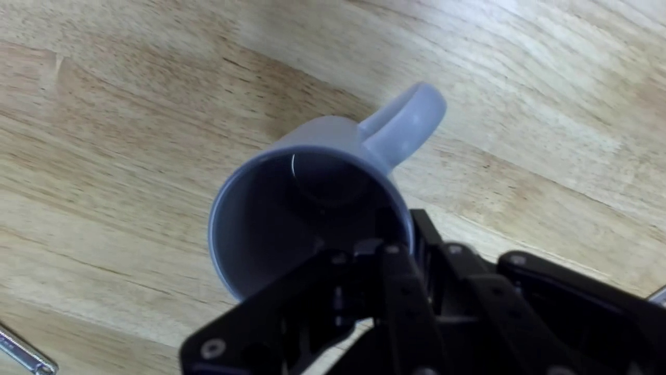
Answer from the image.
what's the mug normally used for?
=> it's used for drinking things like coffee or tea.
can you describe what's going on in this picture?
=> a pale greyish mug is on a light wood-grain surface, with its dark inside facing the camera. black gripper parts reach in from the bottom and overlap the mug's rim. a bit of a shiny metal object shows in the bottom left corner, and another shiny bit peeks in at the right edge.
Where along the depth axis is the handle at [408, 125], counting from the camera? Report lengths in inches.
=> 6.7
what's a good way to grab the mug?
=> by its handle or rim
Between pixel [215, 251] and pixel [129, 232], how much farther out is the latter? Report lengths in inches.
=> 5.5
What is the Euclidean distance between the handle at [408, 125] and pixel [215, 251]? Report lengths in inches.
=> 3.9
